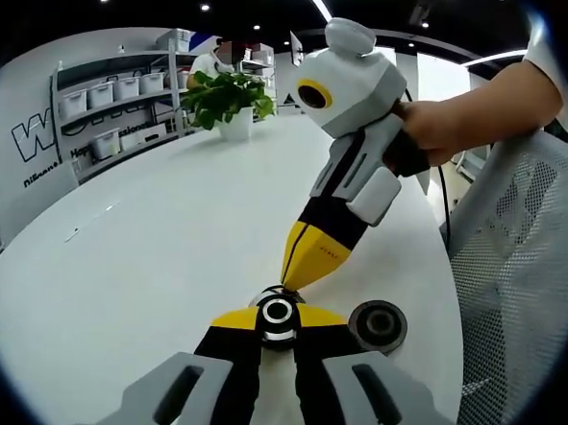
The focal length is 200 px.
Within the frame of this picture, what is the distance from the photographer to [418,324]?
11.4 cm

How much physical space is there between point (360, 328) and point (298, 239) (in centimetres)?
7.3

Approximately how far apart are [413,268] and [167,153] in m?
0.886

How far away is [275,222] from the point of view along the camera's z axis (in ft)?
0.811

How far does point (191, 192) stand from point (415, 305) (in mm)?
369

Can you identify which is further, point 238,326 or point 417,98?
point 417,98

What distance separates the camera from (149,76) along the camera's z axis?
1.473 m

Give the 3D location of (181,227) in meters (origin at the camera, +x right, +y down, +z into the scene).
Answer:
(-0.137, 0.020, 0.247)

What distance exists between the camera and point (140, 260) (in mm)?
192

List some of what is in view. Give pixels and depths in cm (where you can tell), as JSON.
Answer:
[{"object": "mesh chair", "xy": [521, 270]}, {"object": "small metal wheel", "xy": [278, 313], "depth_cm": 12.2}, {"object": "potted plant", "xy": [228, 100], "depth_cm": 63.5}]

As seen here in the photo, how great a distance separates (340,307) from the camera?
0.141 meters

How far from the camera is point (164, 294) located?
0.506 feet

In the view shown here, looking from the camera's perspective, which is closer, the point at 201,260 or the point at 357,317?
the point at 357,317

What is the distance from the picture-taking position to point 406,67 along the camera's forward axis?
3.698 meters

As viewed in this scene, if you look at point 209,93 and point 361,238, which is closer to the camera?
point 361,238

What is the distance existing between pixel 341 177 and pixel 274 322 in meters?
0.106

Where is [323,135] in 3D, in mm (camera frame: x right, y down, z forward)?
(150, -294, 730)

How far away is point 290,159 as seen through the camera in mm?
469
